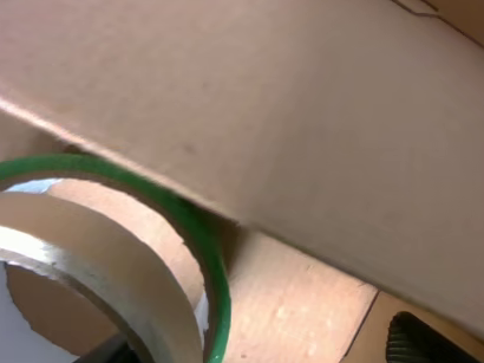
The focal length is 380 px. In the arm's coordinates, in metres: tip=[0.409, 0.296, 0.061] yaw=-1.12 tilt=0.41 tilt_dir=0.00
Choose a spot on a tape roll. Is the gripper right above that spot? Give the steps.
Tape roll: at (38, 232)
Spot straight below the gripper: (244, 272)
Offset right in the image ~ -0.048 m
Offset up in the image ~ 0.031 m
Image right, in the arm's axes = (cos(yaw), sin(yaw)) = (cos(-1.12), sin(-1.12)) = (0.436, -0.900)
Image up, in the arm's axes = (-sin(yaw), cos(yaw)) = (0.900, 0.436)
Move = offset right * image right + offset up * image up = -0.048 * (0.436, -0.900) + 0.031 * (0.900, 0.436) = (0.007, 0.057) m
Target = tip + move = (0.409, 0.296) + (0.007, 0.057) = (0.416, 0.353) m
Length of the move = sqrt(0.007**2 + 0.057**2) = 0.057 m
Lined up (within 0.02 m)? 0.057 >= 0.02, so no
